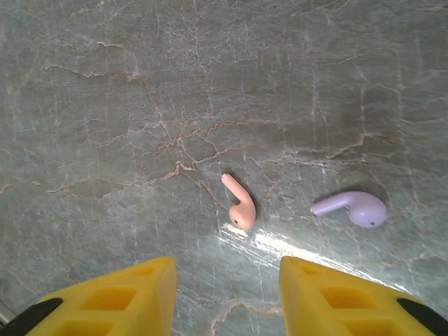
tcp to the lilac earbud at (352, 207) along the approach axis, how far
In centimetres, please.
Something like 3.4 centimetres.
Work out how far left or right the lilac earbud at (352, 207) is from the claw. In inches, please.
It's 2.2 inches to the right.
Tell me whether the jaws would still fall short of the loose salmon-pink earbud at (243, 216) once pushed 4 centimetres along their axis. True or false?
true
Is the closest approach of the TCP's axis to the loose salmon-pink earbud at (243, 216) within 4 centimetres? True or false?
true
